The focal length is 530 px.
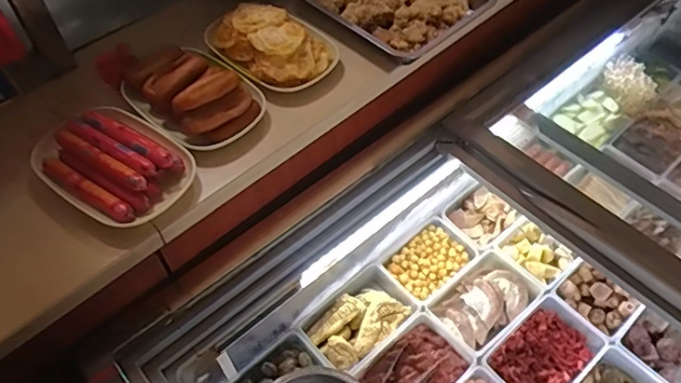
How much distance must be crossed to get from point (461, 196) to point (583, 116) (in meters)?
0.344

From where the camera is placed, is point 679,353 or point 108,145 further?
point 679,353

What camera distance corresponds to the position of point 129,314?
682 mm

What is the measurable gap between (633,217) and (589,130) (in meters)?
0.201

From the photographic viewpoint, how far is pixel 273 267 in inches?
29.69

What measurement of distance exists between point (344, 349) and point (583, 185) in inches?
23.25

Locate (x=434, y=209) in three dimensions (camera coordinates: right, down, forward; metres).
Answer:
(0.175, 0.033, 0.989)

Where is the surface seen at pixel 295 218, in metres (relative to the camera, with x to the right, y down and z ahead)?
(-0.066, 0.040, 0.782)

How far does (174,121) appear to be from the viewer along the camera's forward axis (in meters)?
0.719

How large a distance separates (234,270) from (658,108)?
975 millimetres

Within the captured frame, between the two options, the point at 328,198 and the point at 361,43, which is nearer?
the point at 328,198

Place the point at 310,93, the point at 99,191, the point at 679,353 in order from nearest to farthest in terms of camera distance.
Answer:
the point at 99,191
the point at 310,93
the point at 679,353

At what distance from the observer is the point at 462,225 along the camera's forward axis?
1.040 m

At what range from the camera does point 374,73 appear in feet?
2.597

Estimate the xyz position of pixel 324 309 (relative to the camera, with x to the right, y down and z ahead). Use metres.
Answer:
(-0.027, 0.202, 0.911)

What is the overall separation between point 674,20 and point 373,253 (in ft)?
3.385

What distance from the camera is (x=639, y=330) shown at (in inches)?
35.18

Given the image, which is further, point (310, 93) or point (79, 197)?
point (310, 93)

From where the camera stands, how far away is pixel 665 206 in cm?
103.3

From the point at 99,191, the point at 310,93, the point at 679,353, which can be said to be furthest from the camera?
the point at 679,353

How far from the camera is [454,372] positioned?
0.863m

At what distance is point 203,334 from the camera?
2.345 ft
